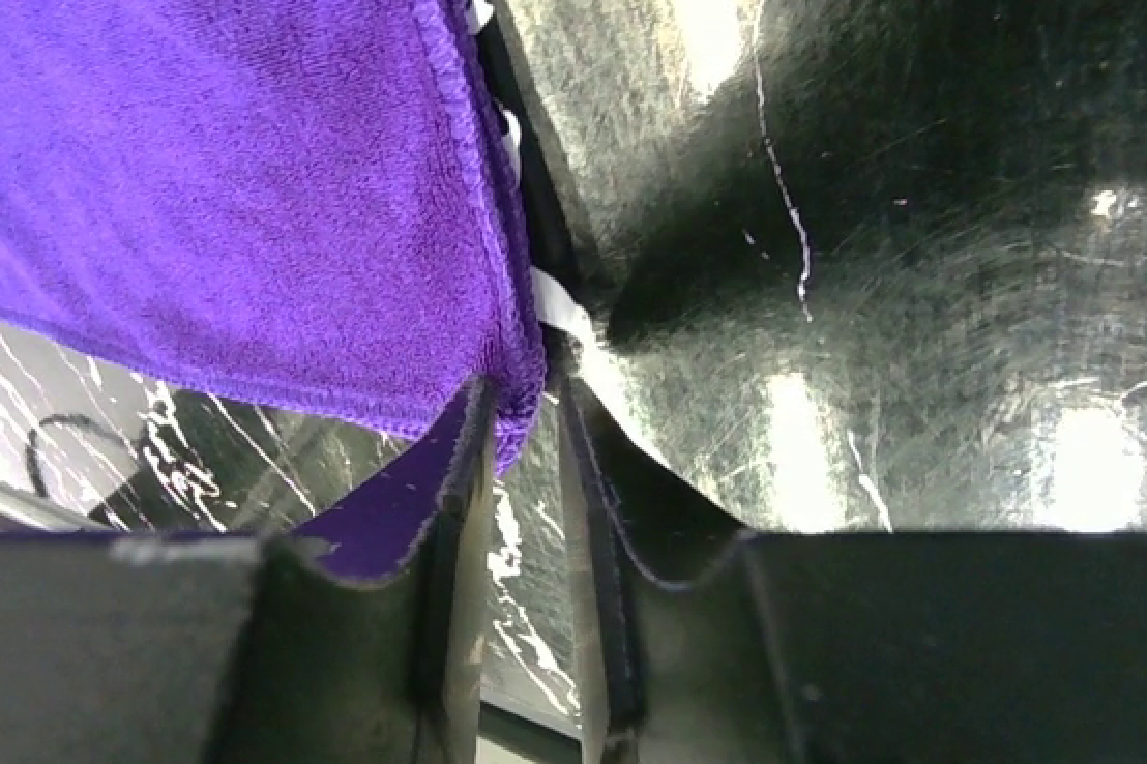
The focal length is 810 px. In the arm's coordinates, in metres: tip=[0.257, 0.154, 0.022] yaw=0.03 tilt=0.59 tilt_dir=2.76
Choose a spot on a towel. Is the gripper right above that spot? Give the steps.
Towel: pixel (183, 127)
Spot straight below the gripper: (546, 371)
Offset right in the picture: about -0.087 m
Offset up in the picture: about 0.031 m
Picture right, in the arm's axes = (cos(yaw), sin(yaw)) = (cos(0.03), sin(0.03)) = (1.000, 0.030)
Picture up, in the arm's axes = (-sin(yaw), cos(yaw)) = (-0.030, 1.000)
Move = offset right * picture right + offset up * picture up = -0.087 * (1.000, 0.030) + 0.031 * (-0.030, 1.000) = (-0.088, 0.028) m
Target = tip + move = (0.257, 0.154) + (-0.088, 0.028) = (0.169, 0.182) m
Length of the move = sqrt((-0.088)^2 + 0.028^2) = 0.092 m
Lined up (within 0.02 m)? 0.092 >= 0.02, so no
